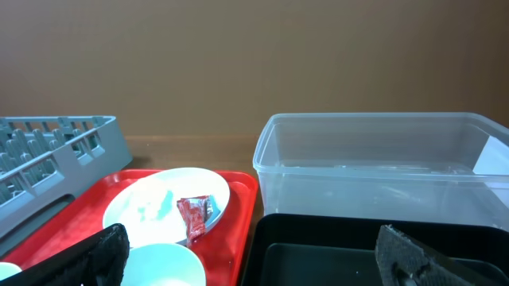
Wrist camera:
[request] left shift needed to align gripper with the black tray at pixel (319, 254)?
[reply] no
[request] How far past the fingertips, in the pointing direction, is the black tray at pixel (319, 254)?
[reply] 15.0 centimeters
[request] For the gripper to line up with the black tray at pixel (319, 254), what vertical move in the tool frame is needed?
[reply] down by 17.5 centimeters
